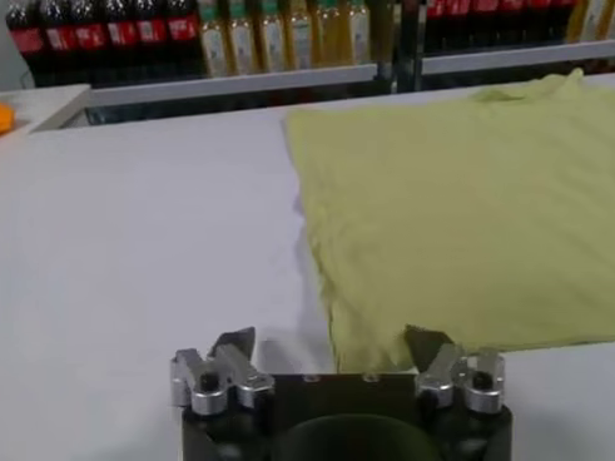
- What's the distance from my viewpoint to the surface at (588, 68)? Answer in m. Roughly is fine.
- It's roughly 1.29 m from the lens.
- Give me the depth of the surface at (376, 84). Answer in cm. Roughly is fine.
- Approximately 108 cm.
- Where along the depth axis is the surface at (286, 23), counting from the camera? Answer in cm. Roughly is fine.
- Somewhere near 101 cm.
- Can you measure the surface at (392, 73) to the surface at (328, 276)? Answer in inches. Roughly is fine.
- It's about 34 in.
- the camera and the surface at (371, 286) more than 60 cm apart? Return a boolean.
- false
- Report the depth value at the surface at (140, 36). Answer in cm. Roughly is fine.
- The depth is 98 cm.
